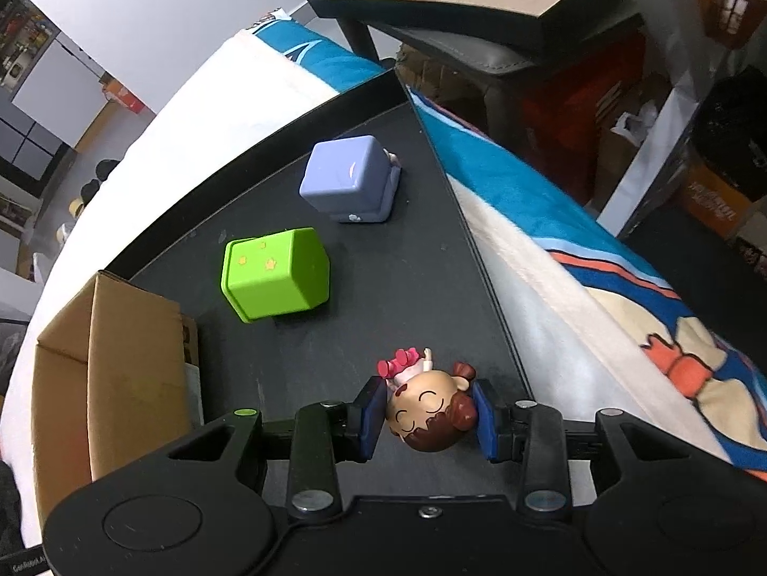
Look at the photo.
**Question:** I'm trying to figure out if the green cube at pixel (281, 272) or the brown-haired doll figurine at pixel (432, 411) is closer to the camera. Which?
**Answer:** The brown-haired doll figurine

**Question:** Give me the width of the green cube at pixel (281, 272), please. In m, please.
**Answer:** 0.043 m

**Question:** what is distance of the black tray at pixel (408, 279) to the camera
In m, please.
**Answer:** 0.215 m

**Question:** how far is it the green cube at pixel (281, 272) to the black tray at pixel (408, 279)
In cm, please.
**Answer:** 6.8 cm

